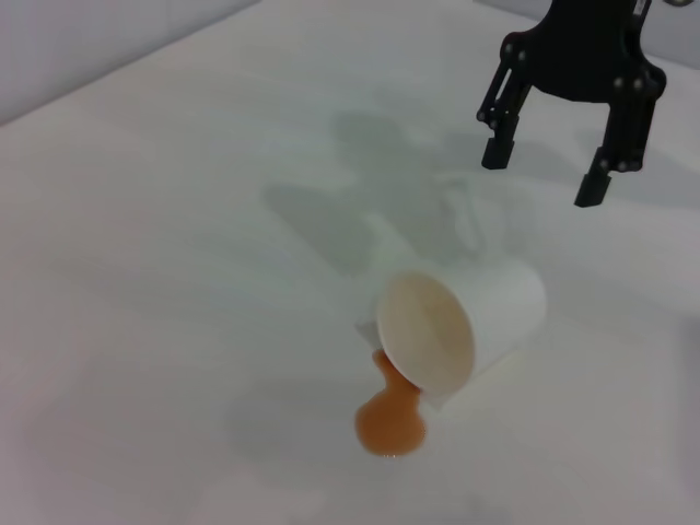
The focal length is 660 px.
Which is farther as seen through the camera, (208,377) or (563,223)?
(563,223)

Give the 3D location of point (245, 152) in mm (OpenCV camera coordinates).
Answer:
(-79, -92, 541)

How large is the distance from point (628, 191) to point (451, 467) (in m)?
0.352

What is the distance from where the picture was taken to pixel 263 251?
1.484 feet

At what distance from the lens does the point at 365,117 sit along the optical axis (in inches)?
24.34

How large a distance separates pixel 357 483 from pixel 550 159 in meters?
0.392

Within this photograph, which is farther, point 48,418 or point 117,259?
point 117,259

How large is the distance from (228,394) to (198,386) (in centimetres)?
1.6

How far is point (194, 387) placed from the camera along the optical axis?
14.12 inches

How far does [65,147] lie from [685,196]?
1.713 ft

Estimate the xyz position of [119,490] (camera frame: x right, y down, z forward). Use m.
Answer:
(-0.102, 0.104, 0.309)

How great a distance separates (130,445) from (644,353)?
0.318 m

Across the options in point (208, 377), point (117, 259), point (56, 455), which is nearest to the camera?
point (56, 455)

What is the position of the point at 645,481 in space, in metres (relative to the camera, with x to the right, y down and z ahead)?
(0.161, 0.115, 0.357)

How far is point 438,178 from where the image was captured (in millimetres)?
556

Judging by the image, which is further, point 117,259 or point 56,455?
point 117,259

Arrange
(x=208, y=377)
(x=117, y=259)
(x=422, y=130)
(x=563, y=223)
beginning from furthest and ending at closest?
(x=422, y=130), (x=563, y=223), (x=117, y=259), (x=208, y=377)

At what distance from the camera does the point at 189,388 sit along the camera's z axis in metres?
0.358

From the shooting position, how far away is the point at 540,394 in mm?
393

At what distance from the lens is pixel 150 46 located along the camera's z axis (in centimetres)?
64.3

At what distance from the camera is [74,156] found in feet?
1.641

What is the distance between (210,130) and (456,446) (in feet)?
1.107

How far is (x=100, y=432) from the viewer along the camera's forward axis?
33.0 cm
